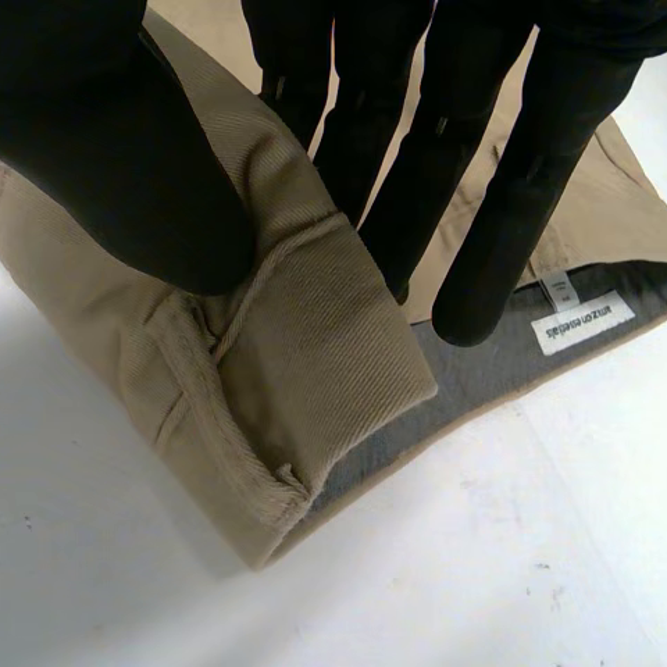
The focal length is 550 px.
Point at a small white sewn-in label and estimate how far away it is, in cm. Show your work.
Position in the image: (580, 323)
Opposite edges: (577, 305), (590, 338)
Size in pixels = sqrt((590 - 577)**2 + (338 - 305)**2) = 35 px
Actual size ~ 1.7 cm
Depth = focal length * actual size / size in pixels = 550 * 1.7 / 35 = 26.7 cm
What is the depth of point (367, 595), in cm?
16.9
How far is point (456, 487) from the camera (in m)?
0.202
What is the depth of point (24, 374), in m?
0.146
